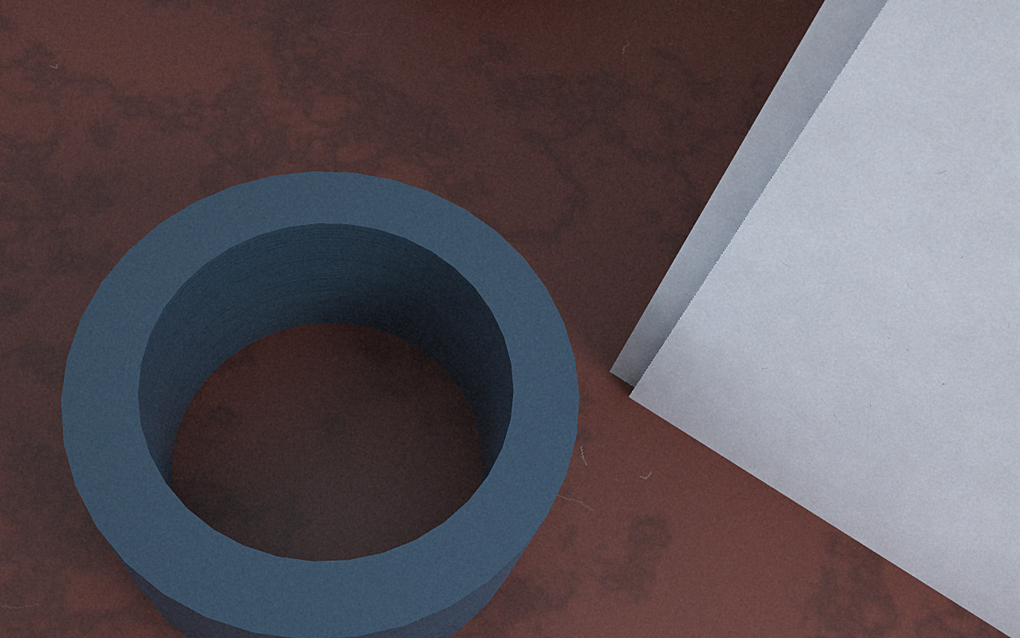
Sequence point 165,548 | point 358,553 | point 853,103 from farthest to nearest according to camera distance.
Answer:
point 358,553 > point 165,548 > point 853,103

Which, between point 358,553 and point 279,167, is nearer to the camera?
point 358,553

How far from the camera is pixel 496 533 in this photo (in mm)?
196

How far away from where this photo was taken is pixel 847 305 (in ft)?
0.64

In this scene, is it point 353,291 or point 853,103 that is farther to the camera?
point 353,291

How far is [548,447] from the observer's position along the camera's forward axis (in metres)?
0.21

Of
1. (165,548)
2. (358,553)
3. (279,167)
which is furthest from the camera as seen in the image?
(279,167)

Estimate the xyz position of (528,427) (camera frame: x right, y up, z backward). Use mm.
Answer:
(4, -22, -208)

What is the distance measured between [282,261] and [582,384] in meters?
0.09

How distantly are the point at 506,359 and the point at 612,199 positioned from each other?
9.8cm

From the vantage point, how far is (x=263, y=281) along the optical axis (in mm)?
237

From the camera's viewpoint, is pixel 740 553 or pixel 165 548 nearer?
pixel 165 548

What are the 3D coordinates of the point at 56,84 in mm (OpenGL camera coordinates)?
(-130, 67, -287)

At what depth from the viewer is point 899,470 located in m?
0.23

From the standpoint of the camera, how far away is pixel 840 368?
21.2cm

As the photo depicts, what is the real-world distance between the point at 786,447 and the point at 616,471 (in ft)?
0.14

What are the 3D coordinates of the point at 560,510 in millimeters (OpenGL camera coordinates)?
(13, -48, -251)

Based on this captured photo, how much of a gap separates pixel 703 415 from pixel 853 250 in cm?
8.2

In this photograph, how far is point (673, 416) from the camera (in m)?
0.26

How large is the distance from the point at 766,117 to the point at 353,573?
0.11 metres

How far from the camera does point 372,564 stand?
19.0cm

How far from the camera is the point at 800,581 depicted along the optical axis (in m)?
0.25

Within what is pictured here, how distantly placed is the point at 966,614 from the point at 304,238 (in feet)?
0.62
